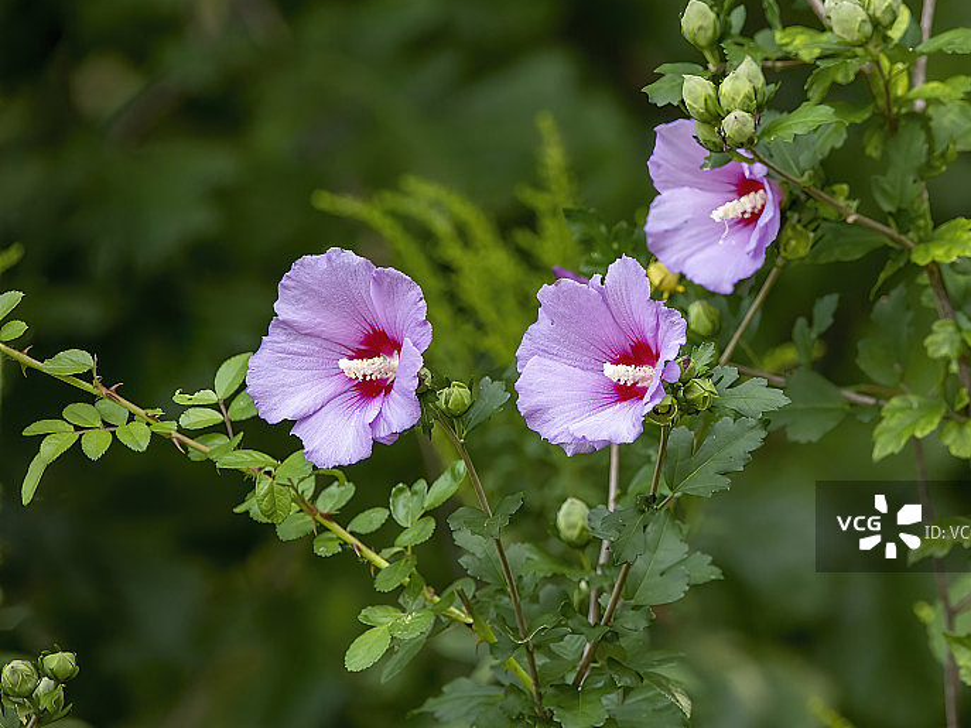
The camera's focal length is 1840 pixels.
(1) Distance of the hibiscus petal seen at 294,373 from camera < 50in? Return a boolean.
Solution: true
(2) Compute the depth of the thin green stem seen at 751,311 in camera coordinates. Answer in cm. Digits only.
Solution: 74.2
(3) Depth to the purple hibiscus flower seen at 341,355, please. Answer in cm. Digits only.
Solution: 69.4
